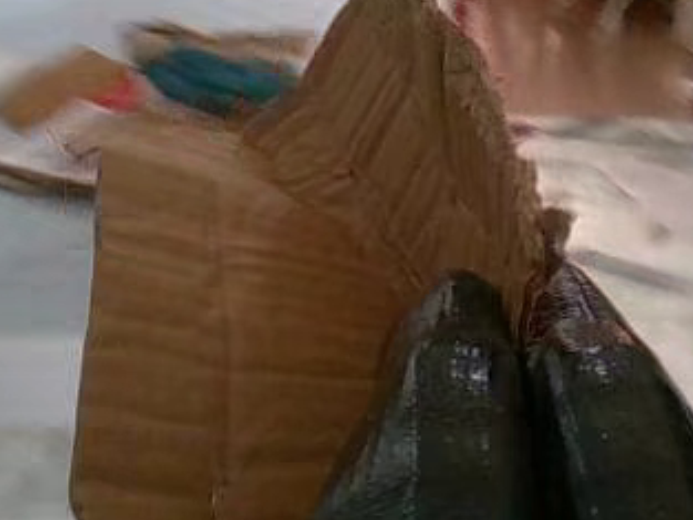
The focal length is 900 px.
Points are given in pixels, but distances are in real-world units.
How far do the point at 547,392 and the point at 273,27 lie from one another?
0.707 meters

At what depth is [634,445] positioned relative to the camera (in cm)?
6.3

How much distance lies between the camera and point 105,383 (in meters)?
0.127

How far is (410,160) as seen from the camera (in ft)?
0.446

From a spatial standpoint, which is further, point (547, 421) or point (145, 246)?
point (145, 246)

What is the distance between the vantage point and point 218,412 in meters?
0.123

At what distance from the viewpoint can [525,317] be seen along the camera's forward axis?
8.8 centimetres

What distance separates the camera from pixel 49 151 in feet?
1.508

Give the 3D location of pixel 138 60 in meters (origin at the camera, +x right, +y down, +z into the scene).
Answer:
(-0.120, -0.116, 0.531)

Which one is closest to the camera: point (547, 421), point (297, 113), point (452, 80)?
point (547, 421)

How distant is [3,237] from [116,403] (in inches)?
11.75

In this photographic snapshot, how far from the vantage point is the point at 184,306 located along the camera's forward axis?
0.437 ft

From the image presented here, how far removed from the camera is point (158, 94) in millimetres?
517

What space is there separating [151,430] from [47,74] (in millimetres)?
427

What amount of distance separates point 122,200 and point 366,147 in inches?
1.54

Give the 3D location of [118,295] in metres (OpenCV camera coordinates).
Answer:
(-0.033, 0.005, 0.135)

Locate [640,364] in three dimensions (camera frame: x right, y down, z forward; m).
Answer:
(0.024, 0.008, 0.072)

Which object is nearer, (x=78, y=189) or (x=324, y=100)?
(x=324, y=100)

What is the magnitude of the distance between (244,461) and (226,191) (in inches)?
1.93

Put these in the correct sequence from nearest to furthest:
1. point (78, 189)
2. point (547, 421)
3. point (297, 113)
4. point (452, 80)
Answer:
point (547, 421) → point (452, 80) → point (297, 113) → point (78, 189)

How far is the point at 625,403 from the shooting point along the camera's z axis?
0.218 ft

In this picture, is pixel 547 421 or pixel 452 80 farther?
pixel 452 80
